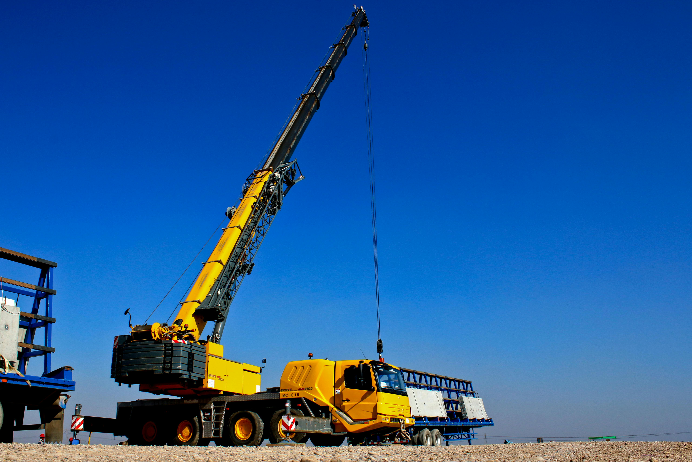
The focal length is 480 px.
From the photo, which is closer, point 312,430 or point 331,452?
point 331,452

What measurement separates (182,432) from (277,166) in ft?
34.8

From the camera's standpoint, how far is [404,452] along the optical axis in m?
10.2

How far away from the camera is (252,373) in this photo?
15859 mm

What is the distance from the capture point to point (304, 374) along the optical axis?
14.8 metres

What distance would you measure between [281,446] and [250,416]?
1820 mm

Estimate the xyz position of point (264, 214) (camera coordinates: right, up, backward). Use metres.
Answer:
(-3.22, 0.63, -19.09)

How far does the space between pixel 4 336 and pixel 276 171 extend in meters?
11.4

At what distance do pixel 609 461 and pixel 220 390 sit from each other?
10258mm

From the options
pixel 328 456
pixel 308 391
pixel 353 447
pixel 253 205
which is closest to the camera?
pixel 328 456

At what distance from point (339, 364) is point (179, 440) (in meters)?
5.30

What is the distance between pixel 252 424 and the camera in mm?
13656

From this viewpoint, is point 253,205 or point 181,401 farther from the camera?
point 253,205

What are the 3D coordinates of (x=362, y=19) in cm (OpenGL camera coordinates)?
(97, 1246, -2855)

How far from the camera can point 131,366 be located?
13.4 m

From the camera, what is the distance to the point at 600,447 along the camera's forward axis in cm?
1399

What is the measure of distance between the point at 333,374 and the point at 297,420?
1.91m

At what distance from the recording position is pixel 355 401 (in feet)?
45.4

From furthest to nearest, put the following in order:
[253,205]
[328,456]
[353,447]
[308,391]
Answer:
1. [253,205]
2. [308,391]
3. [353,447]
4. [328,456]

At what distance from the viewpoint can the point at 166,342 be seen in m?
13.4

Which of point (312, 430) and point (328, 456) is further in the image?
point (312, 430)

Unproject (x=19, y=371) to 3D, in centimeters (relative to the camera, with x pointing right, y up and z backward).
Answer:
(-763, -327, -1130)

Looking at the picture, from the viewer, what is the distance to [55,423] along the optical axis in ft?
37.0
